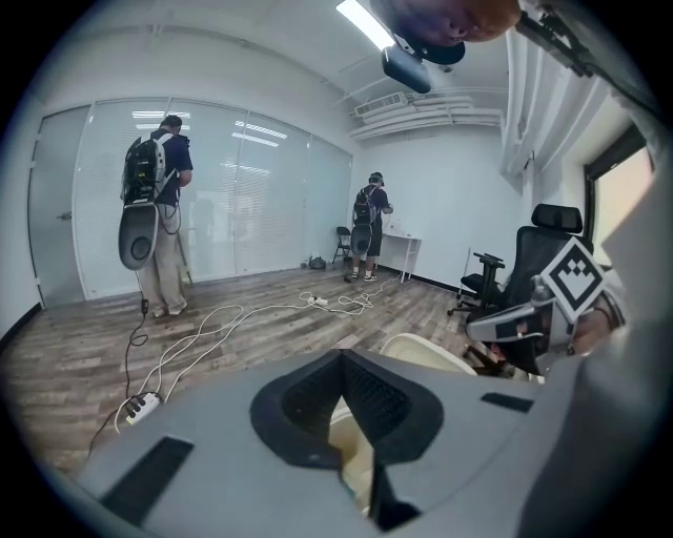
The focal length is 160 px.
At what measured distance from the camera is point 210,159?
1433 mm

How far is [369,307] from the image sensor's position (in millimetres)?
1615

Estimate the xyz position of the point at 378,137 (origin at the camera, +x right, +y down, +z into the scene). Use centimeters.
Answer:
(83.5, -274.0, 266.9)

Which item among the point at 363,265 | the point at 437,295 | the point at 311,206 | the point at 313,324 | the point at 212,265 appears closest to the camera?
the point at 313,324

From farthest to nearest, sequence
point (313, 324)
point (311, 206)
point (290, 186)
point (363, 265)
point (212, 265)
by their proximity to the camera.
1. point (363, 265)
2. point (311, 206)
3. point (290, 186)
4. point (212, 265)
5. point (313, 324)

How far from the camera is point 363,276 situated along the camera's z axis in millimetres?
2570

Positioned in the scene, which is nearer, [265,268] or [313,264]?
[265,268]

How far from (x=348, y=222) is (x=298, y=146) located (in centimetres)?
179.6

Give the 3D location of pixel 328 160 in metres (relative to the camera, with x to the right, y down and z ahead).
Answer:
(-0.171, -2.047, 2.629)

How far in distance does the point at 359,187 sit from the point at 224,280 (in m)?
3.03

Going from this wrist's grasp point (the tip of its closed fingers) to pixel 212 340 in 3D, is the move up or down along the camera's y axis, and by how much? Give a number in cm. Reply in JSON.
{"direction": "down", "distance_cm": 44.9}

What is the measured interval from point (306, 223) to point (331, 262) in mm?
1022

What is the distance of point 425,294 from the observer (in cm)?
207.0

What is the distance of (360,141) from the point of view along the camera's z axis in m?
2.92

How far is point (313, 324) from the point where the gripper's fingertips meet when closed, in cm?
123.0

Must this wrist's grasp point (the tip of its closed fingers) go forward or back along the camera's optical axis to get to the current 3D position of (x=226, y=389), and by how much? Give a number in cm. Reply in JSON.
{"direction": "back", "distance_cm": 5.0}

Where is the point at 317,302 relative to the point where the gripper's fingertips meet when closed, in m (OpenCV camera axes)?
(-0.217, 0.284, 1.463)

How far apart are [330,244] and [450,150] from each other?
9.113 feet

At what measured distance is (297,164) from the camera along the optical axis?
226.5 centimetres

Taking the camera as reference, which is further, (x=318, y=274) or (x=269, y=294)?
(x=318, y=274)

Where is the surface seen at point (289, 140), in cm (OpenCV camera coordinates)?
(-75.8, -203.7, 203.7)

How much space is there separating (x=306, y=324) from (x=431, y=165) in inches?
118.58

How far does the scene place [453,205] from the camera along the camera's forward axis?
2072 millimetres

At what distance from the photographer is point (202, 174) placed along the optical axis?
4.698 feet

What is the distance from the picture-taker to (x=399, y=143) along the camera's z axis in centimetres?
243.2

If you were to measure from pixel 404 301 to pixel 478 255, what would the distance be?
37.90 inches

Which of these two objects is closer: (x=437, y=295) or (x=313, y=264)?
(x=437, y=295)
